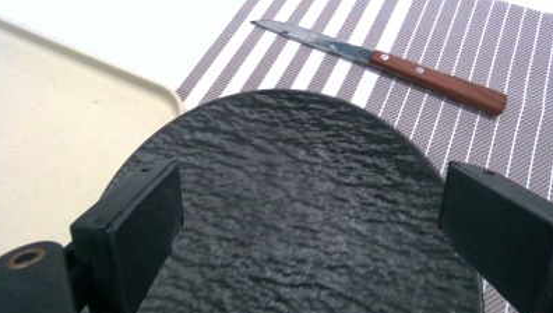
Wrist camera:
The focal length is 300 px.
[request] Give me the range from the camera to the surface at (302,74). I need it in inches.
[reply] Somewhere near 9.3 inches.
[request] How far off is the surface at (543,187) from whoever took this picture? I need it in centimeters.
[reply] It's roughly 18.9 centimeters from the lens.
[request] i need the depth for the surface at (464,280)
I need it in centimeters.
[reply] Close to 14.8 centimeters.
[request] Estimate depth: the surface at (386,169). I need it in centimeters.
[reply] 17.7 centimeters from the camera.
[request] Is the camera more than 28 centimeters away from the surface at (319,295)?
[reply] no
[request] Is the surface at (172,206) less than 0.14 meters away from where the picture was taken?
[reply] yes
